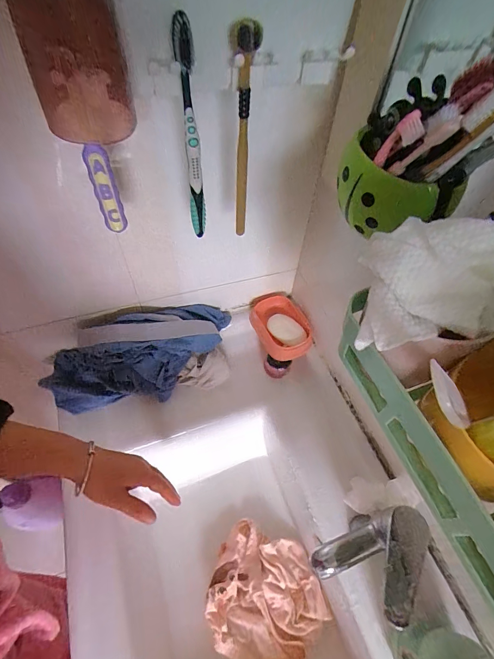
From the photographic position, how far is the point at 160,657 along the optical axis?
18.19 inches

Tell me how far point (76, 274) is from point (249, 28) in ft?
1.256

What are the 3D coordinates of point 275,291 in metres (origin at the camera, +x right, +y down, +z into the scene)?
(0.056, -0.074, 0.647)

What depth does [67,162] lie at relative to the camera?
34.1cm

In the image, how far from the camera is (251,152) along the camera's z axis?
41.1 centimetres

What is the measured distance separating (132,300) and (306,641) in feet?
1.912

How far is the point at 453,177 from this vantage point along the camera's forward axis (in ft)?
0.885

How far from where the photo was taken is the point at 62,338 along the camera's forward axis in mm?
553

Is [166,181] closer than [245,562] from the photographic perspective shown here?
Yes

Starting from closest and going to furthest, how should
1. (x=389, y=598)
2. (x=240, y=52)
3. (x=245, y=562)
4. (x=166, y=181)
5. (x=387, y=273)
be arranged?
(x=387, y=273) → (x=240, y=52) → (x=389, y=598) → (x=166, y=181) → (x=245, y=562)

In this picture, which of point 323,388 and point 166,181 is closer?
point 166,181

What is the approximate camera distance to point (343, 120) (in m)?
0.396

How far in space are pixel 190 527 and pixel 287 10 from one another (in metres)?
0.666

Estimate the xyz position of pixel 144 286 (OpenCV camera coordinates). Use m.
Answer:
(-0.169, -0.071, 0.547)

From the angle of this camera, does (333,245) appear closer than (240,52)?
No

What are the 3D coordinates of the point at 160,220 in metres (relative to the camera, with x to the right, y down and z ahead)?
(-0.123, -0.154, 0.471)

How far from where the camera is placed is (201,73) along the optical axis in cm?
25.7

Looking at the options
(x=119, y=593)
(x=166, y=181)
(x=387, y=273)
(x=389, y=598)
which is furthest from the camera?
(x=119, y=593)

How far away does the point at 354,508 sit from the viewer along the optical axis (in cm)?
47.6

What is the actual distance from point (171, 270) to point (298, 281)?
0.797 ft

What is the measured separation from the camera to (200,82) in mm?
272

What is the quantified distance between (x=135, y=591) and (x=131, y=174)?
1.917 feet

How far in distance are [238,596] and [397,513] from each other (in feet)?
1.014
